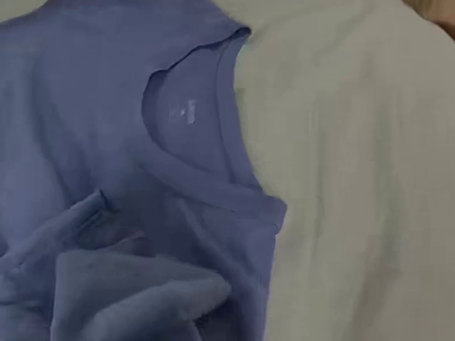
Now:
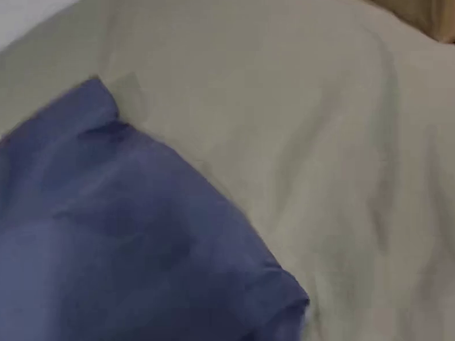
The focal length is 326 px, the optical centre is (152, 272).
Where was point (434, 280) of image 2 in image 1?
[344, 86]
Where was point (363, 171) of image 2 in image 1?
[315, 35]
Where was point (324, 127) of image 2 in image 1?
[300, 15]
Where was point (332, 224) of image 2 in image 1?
[282, 47]
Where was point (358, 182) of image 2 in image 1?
[309, 38]
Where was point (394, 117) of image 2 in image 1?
[353, 25]
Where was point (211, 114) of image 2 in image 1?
out of view
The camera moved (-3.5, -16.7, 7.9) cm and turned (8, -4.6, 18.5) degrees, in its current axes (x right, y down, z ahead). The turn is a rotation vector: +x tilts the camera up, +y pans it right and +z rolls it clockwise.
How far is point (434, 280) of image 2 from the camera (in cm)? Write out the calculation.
In image 1: (344, 86)
Lens distortion: too large to triangulate
Depth ≈ 13.6 cm
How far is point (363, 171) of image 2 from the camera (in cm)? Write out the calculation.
In image 1: (315, 35)
Lens distortion: too large to triangulate
Depth ≈ 17.5 cm
